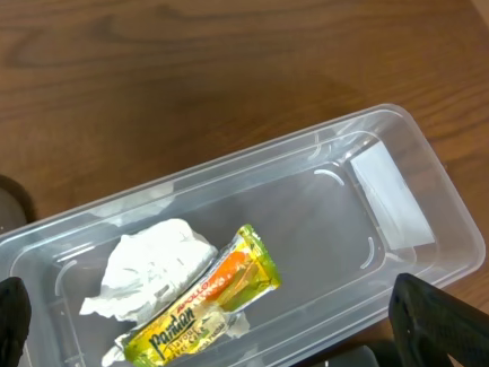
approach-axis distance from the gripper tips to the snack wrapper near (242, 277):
15.2 cm
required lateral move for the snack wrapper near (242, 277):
right
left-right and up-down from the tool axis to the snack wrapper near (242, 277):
right 3.0 cm, down 11.7 cm
